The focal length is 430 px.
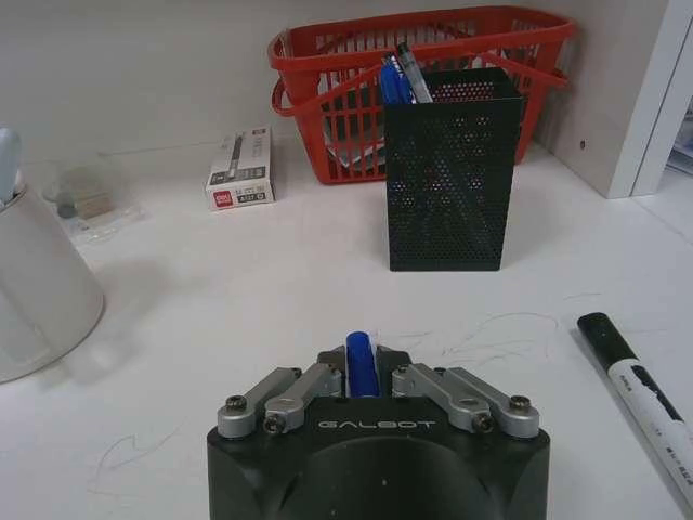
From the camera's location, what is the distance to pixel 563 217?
31.7 cm

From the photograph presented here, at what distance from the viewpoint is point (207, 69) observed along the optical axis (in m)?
0.475

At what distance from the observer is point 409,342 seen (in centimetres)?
23.2

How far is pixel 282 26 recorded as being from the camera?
1.492 ft

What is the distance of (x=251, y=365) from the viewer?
229 mm

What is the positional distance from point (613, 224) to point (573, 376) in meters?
0.153

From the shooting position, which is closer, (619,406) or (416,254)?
(619,406)

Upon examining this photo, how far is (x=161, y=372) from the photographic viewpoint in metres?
0.231

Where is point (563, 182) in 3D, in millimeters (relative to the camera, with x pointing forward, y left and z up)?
(358, -188, 68)

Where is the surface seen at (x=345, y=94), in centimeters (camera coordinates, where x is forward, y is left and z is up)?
(32.7, -0.3, 13.0)

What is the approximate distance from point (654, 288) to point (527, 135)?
0.596 ft

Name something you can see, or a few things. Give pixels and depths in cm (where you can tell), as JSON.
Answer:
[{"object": "blue pen", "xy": [360, 363]}, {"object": "bench", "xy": [272, 314], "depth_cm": 26.0}, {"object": "black mesh pen holder", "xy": [454, 167]}]

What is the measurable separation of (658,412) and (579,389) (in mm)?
33

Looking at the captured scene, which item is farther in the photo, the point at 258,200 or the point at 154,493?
the point at 258,200

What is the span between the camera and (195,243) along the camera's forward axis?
0.335m

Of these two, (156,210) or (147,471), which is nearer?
(147,471)

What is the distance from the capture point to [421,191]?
0.806ft

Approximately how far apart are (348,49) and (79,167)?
0.325m
